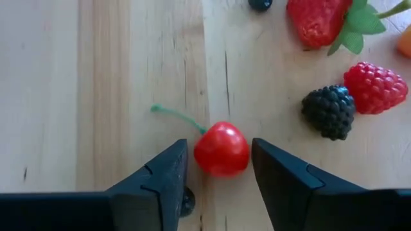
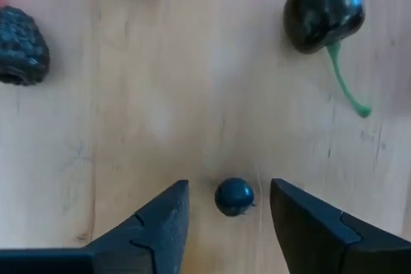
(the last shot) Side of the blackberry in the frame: left.
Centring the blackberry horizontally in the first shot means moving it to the left.
